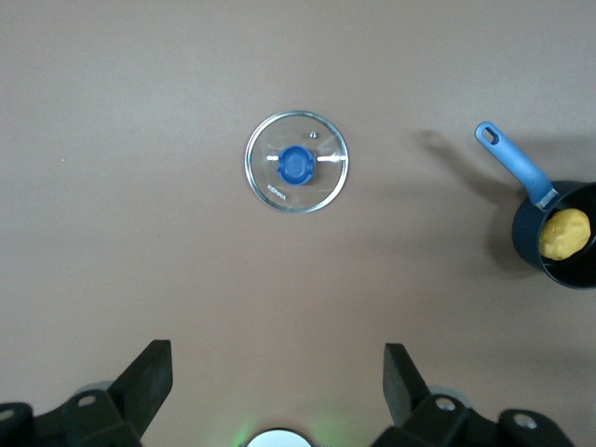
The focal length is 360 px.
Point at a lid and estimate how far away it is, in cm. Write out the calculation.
Location: (321, 186)
Opposite edges: (244, 162), (348, 162)
Size in pixels = 348 - 244 = 104 px
Actual size ~ 17.7 cm
Depth = focal length * actual size / size in pixels = 360 * 17.7 / 104 = 61.3 cm
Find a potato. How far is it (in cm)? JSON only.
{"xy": [565, 234], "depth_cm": 57.8}
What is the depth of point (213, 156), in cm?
61.5
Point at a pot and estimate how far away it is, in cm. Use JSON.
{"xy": [523, 228], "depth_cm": 59.2}
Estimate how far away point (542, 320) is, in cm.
66.6
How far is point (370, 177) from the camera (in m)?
0.618
